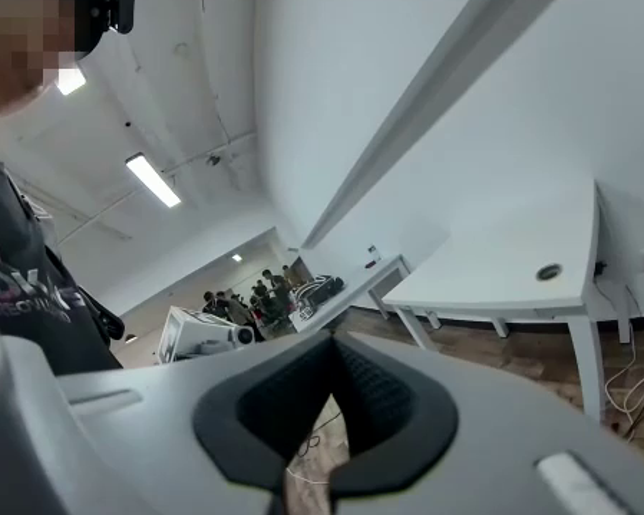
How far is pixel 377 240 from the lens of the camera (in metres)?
1.861

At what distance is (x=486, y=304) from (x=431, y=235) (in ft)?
2.981

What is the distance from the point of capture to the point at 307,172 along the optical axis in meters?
1.970

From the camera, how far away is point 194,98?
1793mm

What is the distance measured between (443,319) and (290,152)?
214.2 cm

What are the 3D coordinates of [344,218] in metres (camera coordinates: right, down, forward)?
(0.235, -0.396, 2.177)

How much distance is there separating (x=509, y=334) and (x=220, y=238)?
4187mm

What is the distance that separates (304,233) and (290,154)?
51.15 inches

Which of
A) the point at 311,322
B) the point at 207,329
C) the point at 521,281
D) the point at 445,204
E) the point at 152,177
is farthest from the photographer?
the point at 152,177

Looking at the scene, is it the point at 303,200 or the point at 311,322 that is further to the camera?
the point at 303,200

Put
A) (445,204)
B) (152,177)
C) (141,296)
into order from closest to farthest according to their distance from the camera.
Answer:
1. (445,204)
2. (152,177)
3. (141,296)

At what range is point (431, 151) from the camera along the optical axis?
3.034 ft

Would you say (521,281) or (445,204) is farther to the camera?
(445,204)

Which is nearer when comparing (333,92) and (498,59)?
(498,59)

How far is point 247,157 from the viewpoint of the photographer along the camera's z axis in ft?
10.219

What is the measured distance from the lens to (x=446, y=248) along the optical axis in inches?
39.15

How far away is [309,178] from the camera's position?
2.001m

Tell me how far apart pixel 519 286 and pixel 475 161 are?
64.8 centimetres

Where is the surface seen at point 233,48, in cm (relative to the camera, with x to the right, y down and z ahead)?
(-86.5, -188.5, 137.0)

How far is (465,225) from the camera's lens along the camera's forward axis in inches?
39.47

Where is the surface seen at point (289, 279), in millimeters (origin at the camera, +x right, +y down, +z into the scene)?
(-709, 469, 4661)

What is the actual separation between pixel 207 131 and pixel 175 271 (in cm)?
254.0

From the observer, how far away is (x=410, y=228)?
1.402 m
